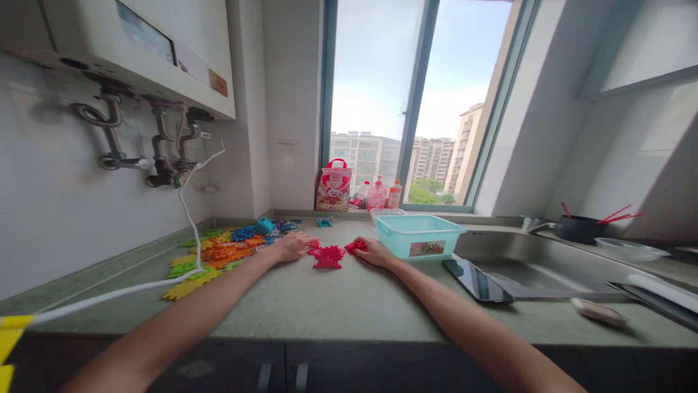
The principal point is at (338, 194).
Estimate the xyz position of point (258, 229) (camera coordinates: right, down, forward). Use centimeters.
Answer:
(-29.9, 17.4, 62.8)

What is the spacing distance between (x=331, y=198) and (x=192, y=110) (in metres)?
0.619

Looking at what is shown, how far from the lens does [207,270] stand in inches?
15.90

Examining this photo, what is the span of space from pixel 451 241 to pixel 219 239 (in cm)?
74.2

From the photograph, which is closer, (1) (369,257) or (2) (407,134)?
(1) (369,257)

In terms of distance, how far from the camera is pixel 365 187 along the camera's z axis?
37.26 inches

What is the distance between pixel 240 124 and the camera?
590 millimetres

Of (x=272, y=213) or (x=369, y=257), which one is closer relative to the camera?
(x=369, y=257)

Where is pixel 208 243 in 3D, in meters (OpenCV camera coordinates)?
(-0.407, 0.206, 0.529)

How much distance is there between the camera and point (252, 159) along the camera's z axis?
2.103ft

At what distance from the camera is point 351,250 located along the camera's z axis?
1.744 ft

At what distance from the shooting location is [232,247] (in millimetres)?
509

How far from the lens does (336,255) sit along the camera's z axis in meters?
0.464

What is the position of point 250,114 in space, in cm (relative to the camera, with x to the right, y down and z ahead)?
(-31.0, -37.3, 59.7)

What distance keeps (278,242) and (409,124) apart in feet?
3.006

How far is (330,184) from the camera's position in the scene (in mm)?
805

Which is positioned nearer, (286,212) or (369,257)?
(369,257)

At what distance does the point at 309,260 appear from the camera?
0.479 meters

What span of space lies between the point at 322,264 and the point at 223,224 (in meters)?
0.522

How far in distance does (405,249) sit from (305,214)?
532 mm

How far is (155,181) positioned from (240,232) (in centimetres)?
30.2
